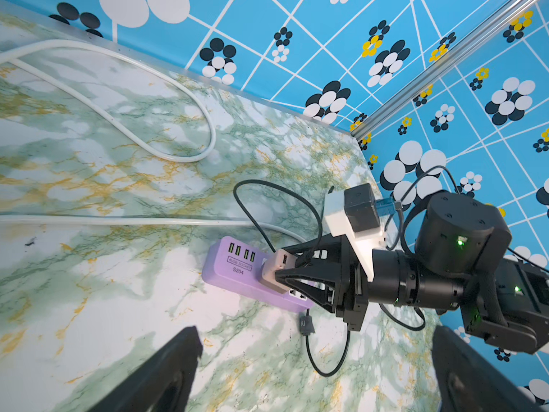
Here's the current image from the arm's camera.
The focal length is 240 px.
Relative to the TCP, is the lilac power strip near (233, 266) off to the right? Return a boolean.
false
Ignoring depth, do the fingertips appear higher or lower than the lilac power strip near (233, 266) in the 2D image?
lower
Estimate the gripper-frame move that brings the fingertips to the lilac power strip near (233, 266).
left: 9.5 cm; down: 11.0 cm; forward: 17.0 cm
